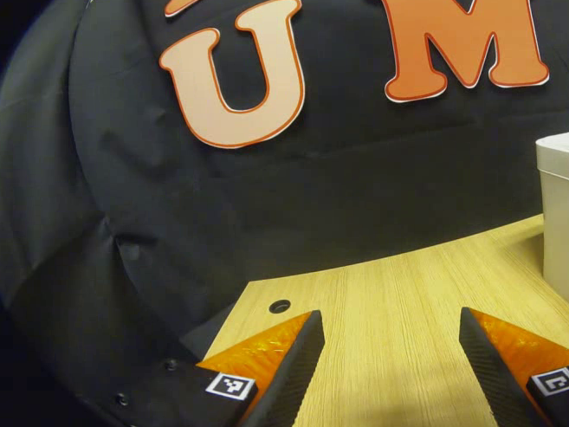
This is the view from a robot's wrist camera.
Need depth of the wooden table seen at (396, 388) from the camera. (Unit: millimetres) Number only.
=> 141
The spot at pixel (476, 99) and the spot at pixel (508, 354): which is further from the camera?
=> spot at pixel (476, 99)
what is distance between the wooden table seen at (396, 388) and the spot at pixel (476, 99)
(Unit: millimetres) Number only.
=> 246
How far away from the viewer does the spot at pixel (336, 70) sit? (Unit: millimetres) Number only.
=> 169
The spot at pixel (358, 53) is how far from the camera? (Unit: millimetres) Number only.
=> 159
